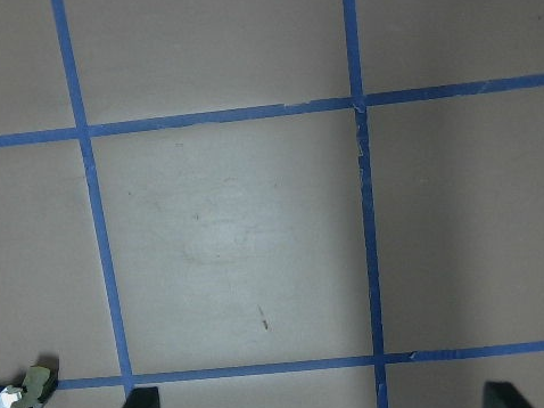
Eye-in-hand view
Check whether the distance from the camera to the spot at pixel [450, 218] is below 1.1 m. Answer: Yes.
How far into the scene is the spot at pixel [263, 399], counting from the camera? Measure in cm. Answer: 50.7 cm.
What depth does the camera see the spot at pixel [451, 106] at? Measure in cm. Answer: 44.1 cm.
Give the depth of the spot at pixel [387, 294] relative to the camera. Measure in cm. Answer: 47.9 cm.
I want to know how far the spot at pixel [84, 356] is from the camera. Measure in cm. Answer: 50.6 cm.
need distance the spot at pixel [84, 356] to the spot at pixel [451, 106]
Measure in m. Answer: 0.405 m.
